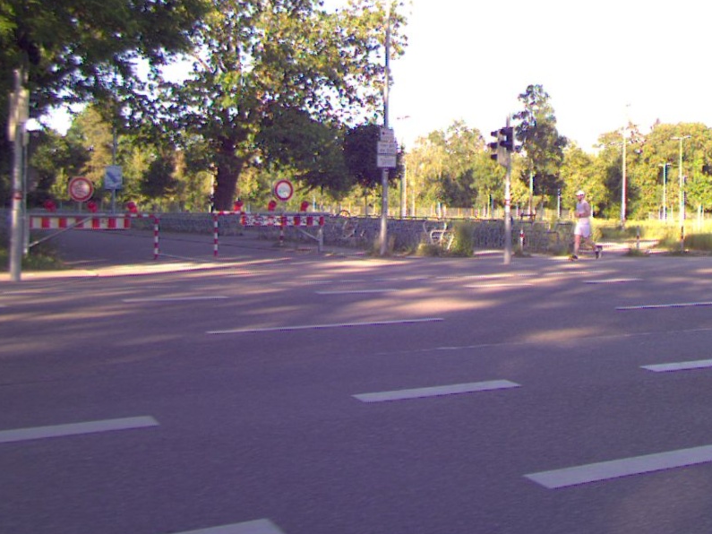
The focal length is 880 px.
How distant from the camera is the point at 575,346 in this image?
343 inches

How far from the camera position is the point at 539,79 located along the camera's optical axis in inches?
1391

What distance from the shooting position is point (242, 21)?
67215mm

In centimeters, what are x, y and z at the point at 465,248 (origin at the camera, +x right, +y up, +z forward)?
(306, 50, 2426)

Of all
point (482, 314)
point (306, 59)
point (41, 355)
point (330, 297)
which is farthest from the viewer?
point (306, 59)

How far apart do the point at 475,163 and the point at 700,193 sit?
18777mm

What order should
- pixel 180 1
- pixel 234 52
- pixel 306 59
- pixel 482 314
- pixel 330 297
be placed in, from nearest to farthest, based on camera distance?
pixel 482 314
pixel 330 297
pixel 180 1
pixel 306 59
pixel 234 52

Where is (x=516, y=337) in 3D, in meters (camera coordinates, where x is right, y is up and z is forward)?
(1.70, -0.71, 9.25)

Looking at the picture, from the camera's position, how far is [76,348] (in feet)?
26.6

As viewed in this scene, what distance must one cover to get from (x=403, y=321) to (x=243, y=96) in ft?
169

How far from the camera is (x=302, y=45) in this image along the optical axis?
63010 mm

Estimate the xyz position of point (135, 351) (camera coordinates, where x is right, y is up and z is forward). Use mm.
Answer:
(-1950, -710, 8130)

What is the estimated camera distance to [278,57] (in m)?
57.1

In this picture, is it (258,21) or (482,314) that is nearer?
(482,314)

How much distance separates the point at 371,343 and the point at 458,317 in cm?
209

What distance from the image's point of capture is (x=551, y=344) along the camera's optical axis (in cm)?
878

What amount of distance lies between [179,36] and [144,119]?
137ft

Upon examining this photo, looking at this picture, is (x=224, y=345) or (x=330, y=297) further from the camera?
(x=330, y=297)

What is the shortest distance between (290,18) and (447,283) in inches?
1951

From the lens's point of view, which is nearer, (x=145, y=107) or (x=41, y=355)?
(x=41, y=355)

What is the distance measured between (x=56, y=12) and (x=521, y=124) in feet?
72.2

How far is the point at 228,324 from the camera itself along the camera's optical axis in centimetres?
970

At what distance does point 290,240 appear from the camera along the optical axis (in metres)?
28.2
